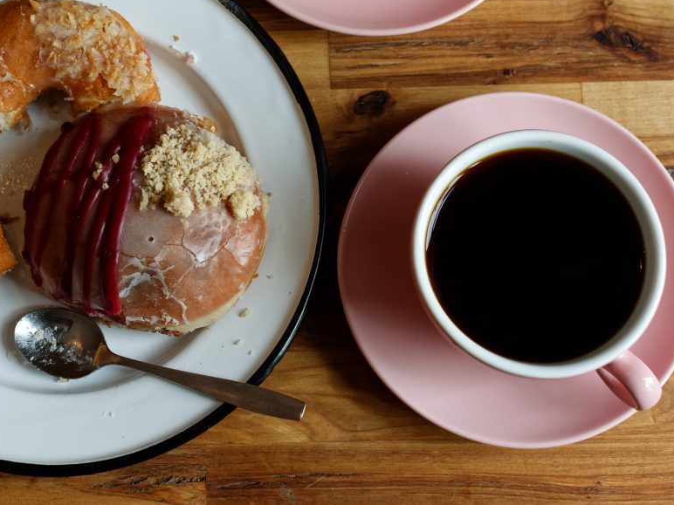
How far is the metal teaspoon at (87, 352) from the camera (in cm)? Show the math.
Edge pixels: (15, 324), (300, 420)
True size across the line of sight ≈ 13.4 cm
Size in pixels = √((300 − 15)² + (420 − 324)²) = 301 px
Focal length ≈ 1540 px
Depth = focal length × true size / size in pixels = 1540 × 13.4 / 301 = 68.6 cm
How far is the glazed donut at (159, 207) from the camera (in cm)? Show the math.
Edge pixels: (23, 221), (266, 221)
True size across the line of sight ≈ 10.4 cm
Size in pixels = 266 − 23 = 243 px
Depth = focal length × true size / size in pixels = 1540 × 10.4 / 243 = 65.9 cm
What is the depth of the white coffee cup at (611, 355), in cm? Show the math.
Edge pixels: (538, 129), (538, 379)
True size across the line of sight ≈ 10.3 cm
Size in pixels = 379 − 129 = 250 px
Depth = focal length × true size / size in pixels = 1540 × 10.3 / 250 = 63.4 cm
